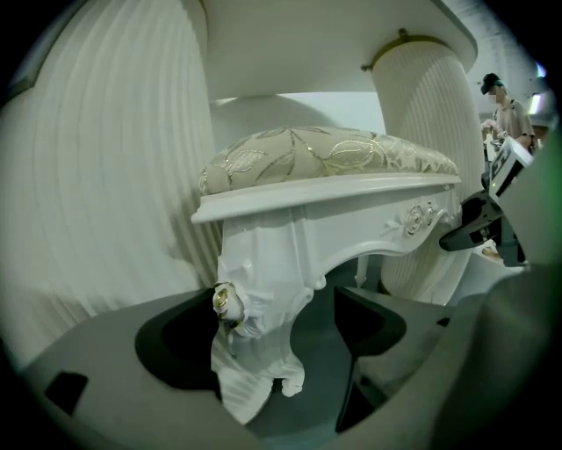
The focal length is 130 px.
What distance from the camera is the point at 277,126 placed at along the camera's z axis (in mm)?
417
